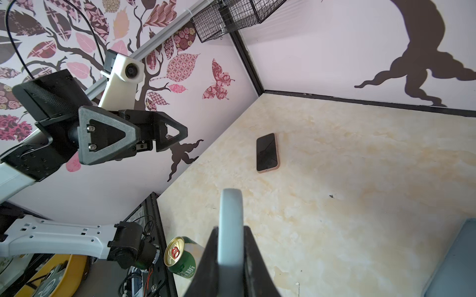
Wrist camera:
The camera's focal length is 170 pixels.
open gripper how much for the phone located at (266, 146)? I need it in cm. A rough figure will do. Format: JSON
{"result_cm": 7}
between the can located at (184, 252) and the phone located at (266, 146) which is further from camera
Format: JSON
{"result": "phone"}
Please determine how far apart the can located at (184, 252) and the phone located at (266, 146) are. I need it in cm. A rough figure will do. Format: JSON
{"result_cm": 38}
